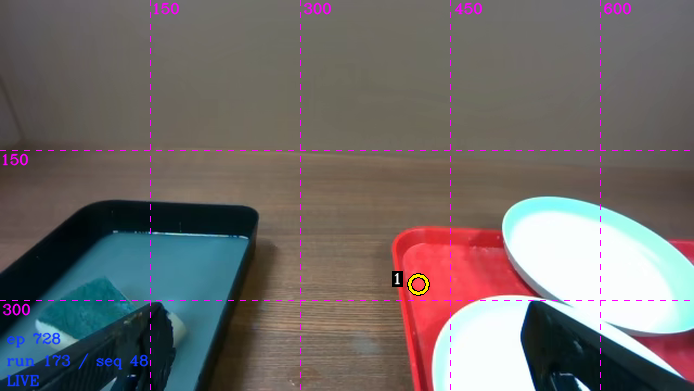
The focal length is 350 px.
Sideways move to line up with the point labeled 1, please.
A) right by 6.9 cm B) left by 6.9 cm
A

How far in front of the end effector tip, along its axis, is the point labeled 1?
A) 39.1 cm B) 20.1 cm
B

